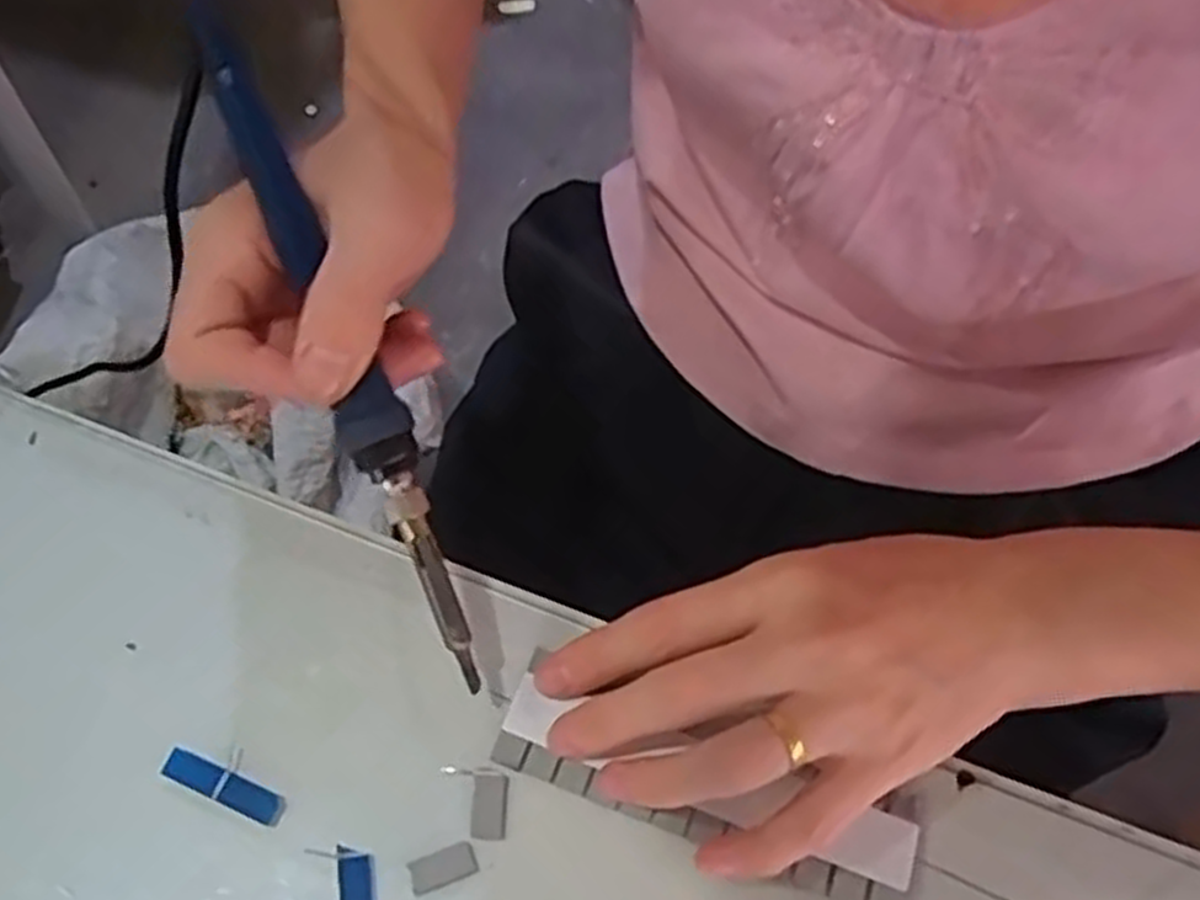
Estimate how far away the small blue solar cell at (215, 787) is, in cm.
30.3
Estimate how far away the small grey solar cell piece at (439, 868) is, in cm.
29.3
